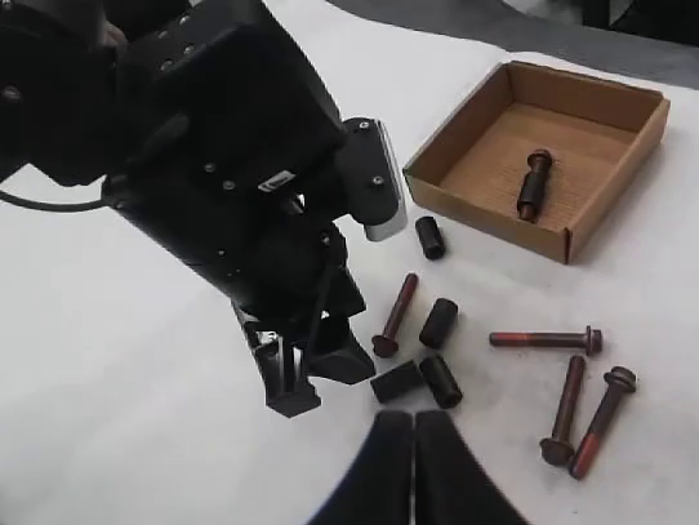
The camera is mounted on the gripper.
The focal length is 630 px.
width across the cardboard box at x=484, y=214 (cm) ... 15.6
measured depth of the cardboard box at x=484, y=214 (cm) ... 47.7
